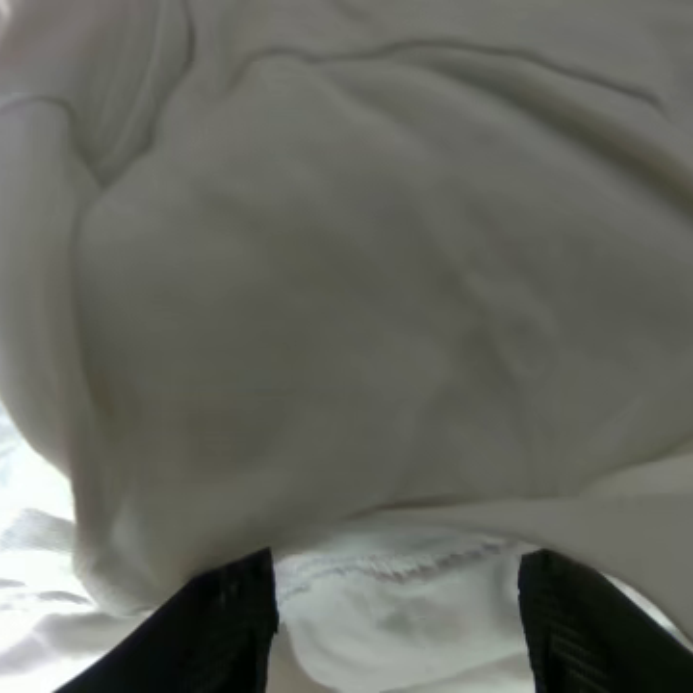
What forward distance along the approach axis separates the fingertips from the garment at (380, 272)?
About 0.022 metres
